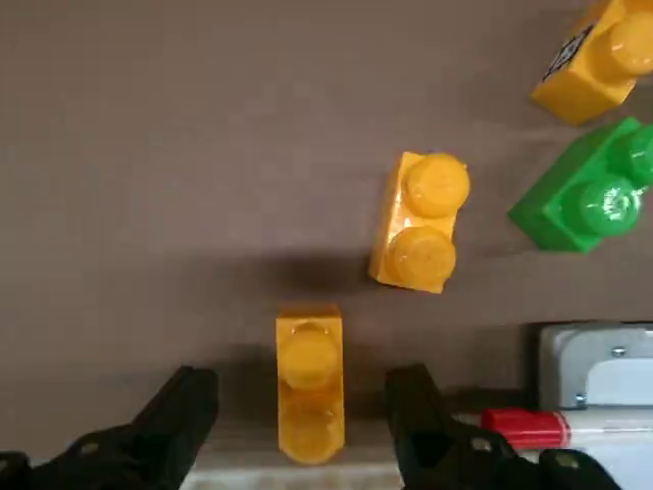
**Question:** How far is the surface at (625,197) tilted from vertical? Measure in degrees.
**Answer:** 87 degrees

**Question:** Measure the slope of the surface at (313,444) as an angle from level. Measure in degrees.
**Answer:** 3 degrees

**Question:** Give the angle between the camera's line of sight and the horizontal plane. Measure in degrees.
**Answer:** 89 degrees

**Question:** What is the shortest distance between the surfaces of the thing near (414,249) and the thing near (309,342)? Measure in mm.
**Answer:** 23 millimeters

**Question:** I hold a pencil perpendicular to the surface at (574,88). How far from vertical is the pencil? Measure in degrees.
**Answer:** 89 degrees

